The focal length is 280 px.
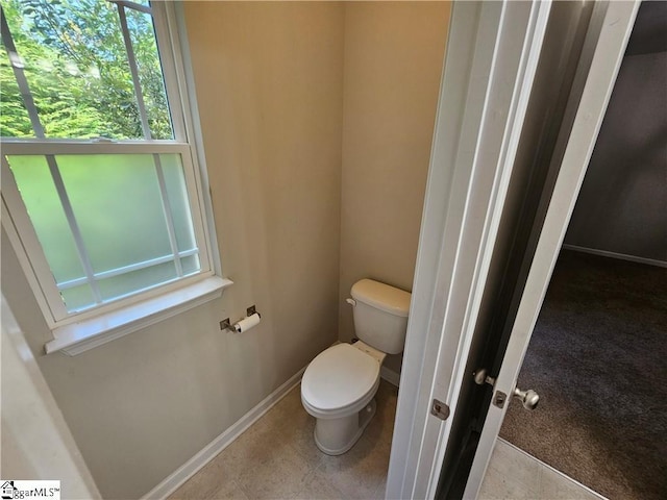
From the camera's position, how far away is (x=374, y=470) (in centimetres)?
141

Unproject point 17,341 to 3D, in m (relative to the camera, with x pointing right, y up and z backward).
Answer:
(-0.31, -0.09, -0.27)

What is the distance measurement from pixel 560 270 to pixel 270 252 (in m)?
3.74

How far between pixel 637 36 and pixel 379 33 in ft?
11.3

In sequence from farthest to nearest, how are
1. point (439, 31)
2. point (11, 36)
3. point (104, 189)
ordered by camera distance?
point (439, 31)
point (104, 189)
point (11, 36)

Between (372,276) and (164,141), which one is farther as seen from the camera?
(372,276)

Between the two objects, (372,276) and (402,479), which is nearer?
(402,479)

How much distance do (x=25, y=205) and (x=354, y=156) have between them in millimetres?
1376

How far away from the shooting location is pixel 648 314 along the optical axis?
256 centimetres

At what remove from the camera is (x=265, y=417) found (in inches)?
65.3

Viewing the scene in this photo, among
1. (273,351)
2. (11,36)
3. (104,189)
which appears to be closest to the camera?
(11,36)

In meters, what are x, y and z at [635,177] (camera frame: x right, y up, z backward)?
(3.73, 0.89, -3.41)

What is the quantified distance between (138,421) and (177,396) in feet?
0.50

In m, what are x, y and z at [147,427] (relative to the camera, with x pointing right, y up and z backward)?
(-0.77, -0.74, -1.15)

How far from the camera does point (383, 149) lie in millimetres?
1506

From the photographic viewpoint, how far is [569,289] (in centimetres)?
300

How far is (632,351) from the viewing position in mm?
2109

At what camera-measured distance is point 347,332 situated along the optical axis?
2070 mm

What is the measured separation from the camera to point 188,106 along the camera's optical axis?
1040mm

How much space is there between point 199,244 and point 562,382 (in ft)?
7.86

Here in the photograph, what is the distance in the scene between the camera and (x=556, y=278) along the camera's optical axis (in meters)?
3.22

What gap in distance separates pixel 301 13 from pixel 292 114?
419 millimetres

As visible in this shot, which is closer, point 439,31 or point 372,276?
point 439,31
